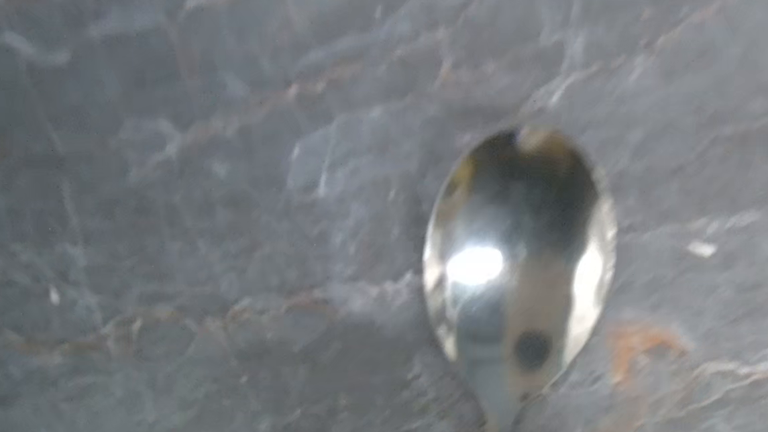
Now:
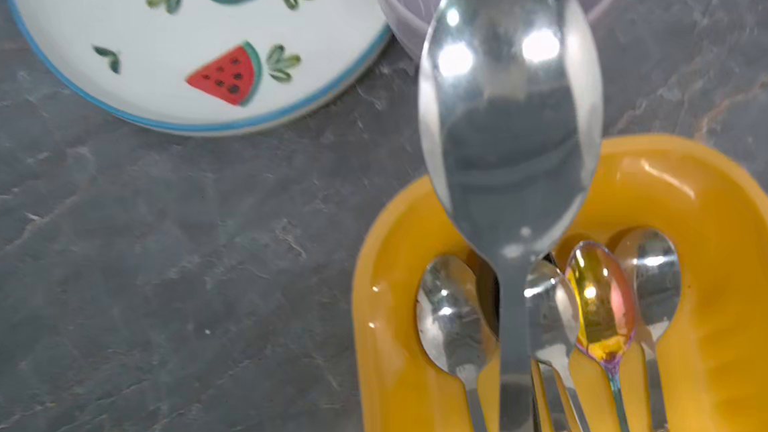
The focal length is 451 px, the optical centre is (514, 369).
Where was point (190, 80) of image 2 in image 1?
out of view
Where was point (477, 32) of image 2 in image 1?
moved
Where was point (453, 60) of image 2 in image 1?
moved
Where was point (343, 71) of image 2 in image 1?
out of view
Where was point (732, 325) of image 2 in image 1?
out of view
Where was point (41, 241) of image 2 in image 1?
out of view
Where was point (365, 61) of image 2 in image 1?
out of view
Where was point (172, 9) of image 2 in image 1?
out of view
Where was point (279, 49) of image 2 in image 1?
out of view
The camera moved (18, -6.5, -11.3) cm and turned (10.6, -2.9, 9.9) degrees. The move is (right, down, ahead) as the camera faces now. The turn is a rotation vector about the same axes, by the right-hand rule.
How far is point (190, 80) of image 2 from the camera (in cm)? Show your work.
In image 1: out of view, so can't triangulate
Estimated depth ≈ 23.3 cm
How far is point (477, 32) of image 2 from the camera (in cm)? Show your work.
In image 1: it moved, so can't triangulate
Estimated depth ≈ 8.9 cm
